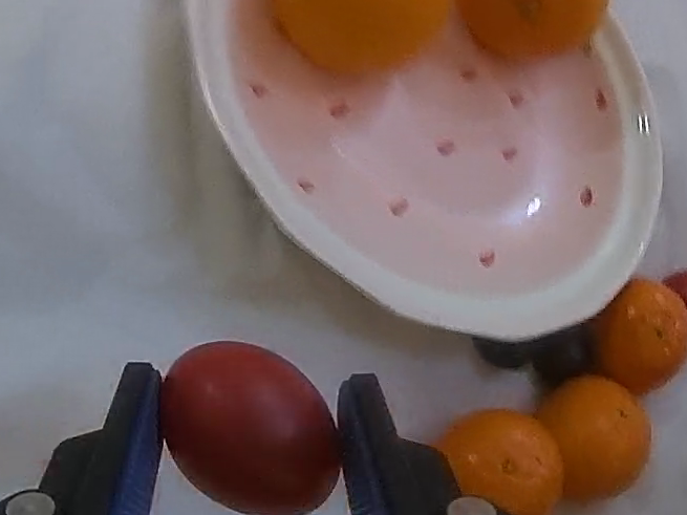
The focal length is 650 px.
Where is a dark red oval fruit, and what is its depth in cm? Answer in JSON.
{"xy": [251, 430], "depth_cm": 10.6}
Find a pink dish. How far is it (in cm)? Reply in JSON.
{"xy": [649, 184], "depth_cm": 22.4}
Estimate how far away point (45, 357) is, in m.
0.167
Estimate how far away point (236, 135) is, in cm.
18.1
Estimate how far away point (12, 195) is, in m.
0.173
